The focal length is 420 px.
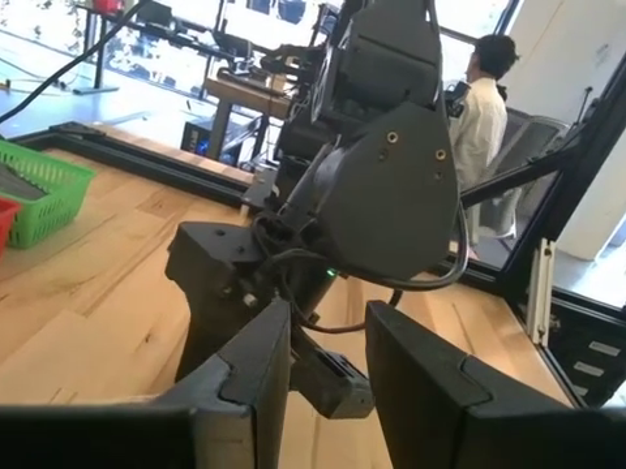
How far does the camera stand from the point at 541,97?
145.23 inches

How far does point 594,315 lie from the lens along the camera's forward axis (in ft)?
2.121

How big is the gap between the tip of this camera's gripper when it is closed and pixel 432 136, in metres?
0.123

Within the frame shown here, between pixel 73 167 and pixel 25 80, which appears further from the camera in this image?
pixel 25 80

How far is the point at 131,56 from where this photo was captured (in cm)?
403.7

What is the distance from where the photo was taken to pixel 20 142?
55.7 cm

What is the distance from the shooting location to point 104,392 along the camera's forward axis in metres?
0.279

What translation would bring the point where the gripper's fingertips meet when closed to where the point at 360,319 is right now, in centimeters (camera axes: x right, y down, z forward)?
(4.7, 7.4, 35.9)

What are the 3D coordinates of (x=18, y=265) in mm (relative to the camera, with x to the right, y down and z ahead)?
(-263, 27, 363)

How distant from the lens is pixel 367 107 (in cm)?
22.3

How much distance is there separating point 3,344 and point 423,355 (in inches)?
12.70

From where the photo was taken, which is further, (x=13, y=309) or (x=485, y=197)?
(x=485, y=197)

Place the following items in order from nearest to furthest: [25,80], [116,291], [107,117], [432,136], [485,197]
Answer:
1. [432,136]
2. [116,291]
3. [485,197]
4. [107,117]
5. [25,80]

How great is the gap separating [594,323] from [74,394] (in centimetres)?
69.0

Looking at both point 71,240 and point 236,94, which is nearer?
point 71,240

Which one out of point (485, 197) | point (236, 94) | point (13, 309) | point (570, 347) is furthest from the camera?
point (236, 94)

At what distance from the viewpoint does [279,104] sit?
1.852 m

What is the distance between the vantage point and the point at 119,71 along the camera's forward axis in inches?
161.39

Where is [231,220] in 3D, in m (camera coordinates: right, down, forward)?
(-0.115, -0.019, 0.590)

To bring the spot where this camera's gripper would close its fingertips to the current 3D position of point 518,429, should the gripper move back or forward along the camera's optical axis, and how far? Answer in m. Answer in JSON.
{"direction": "back", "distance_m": 0.062}

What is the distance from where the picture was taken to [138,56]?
403.2 cm

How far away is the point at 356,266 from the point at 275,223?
0.065 metres

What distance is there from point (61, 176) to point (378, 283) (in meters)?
0.405

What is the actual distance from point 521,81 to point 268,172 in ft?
12.021

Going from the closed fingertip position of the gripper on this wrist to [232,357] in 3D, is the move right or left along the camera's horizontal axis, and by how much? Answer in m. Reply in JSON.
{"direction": "left", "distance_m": 0.019}

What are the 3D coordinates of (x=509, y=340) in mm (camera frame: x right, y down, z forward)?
(246, 134, 539)

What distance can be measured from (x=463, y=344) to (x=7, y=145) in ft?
1.841
